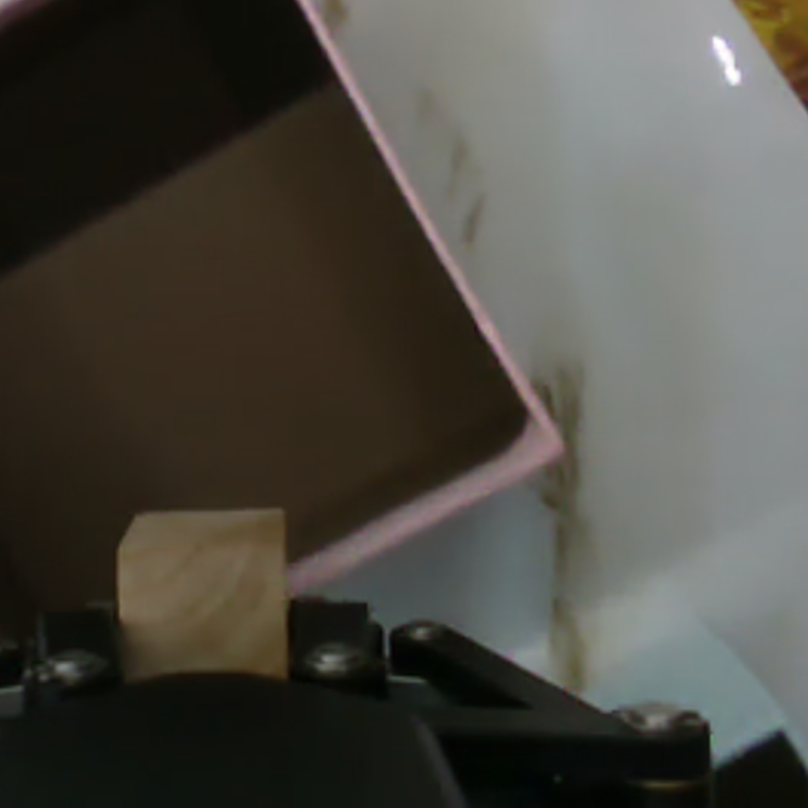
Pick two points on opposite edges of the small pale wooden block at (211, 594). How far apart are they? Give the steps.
Actual size ≈ 1.8 cm
Endpoints: (117, 596), (288, 593)
Size in the image = √((288 - 117)² + (596 - 593)²) = 171 px
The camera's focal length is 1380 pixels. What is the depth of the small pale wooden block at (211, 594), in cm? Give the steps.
Depth = focal length · actual size / size in the image = 1380 · 1.8 / 171 = 14.5 cm
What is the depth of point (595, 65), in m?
0.360
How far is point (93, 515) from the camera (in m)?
0.371
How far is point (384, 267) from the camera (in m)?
0.363
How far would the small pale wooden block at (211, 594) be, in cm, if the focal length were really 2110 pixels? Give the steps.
Depth = focal length · actual size / size in the image = 2110 · 1.8 / 171 = 22.2 cm
